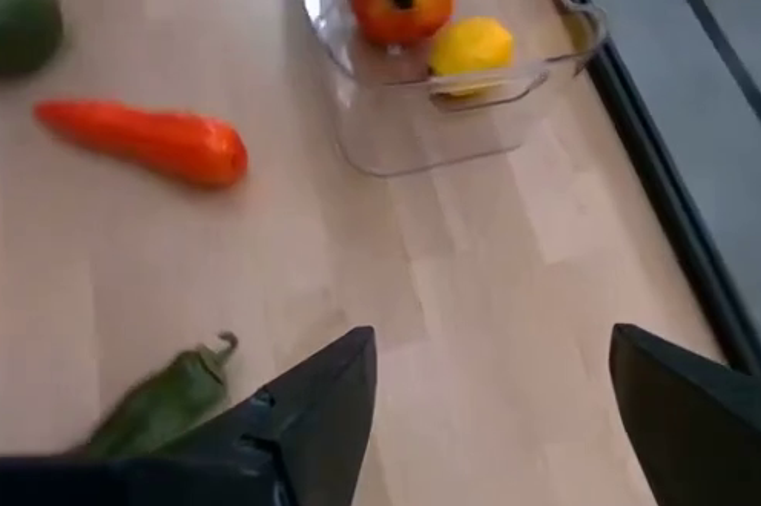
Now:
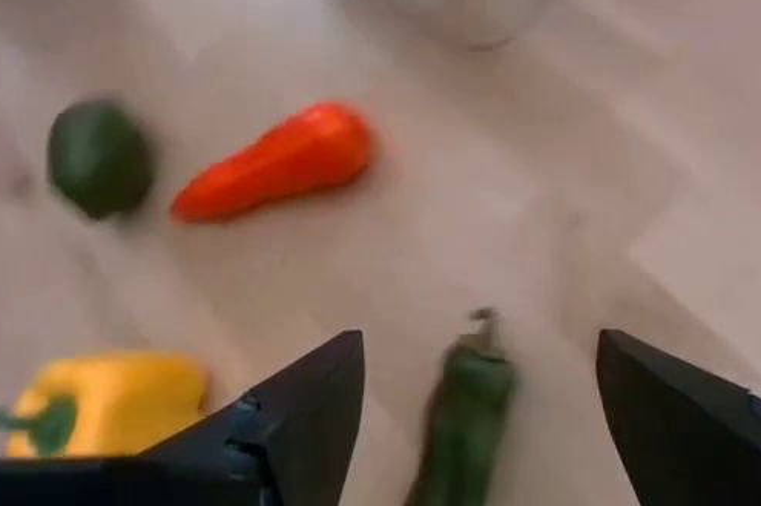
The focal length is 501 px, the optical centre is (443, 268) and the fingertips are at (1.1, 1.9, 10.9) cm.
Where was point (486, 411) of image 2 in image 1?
[179, 411]
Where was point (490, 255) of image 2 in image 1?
[264, 302]
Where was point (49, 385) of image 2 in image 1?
out of view
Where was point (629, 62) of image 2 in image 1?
[438, 241]
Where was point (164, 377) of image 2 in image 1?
out of view
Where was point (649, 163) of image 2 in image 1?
[409, 309]
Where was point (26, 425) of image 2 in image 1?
out of view
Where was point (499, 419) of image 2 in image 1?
[184, 422]
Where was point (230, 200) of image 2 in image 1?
[101, 138]
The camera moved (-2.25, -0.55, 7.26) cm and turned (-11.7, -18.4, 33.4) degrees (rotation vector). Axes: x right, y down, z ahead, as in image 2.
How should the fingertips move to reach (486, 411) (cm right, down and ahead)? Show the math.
Match in image 1: (179, 411)
Lens distortion: small
Corrected for the turn = (179, 411) rotated by (11.7, 18.4, -33.4) degrees = (437, 365)
Parallax in x = 437 - 486 = -49 px
Pixels from centre = 437 - 443 = -6 px
Depth = (focal length * move right - pixels from centre * move ahead) / parallax = (501 * (-2.25) - (-6) * 7.26) / (-49) = (-1127.25 - (-43.56)) / (-49) = -1083.69 / (-49) = 22.1 cm
Right of the camera = (x - centre x) * depth / focal length = (486 - 443) * 22.1 / 501 = 1.9 cm
Down from the camera = (y - centre y) * depth / focal length = (411 - 268) * 22.1 / 501 = 6.3 cm
From the fingertips = (right, down, depth) - fingertips = (1.9, 6.3, 22.1) - (1.1, 1.9, 10.9) = (0.8, 4.4, 11.2) cm
Would closing now pinch that exact spot? no
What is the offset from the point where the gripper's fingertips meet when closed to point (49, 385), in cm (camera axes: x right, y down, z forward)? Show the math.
Match in image 1: out of view, so can't triangulate
Depth ≈ 23.9 cm
Right of the camera ≈ -19.1 cm
Down from the camera ≈ 5.7 cm
From the fingertips = (right, down, depth) - fingertips = (-19.1, 5.7, 23.9) - (1.1, 1.9, 10.9) = (-20.2, 3.8, 13.0) cm
Would closing now pinch that exact spot? no
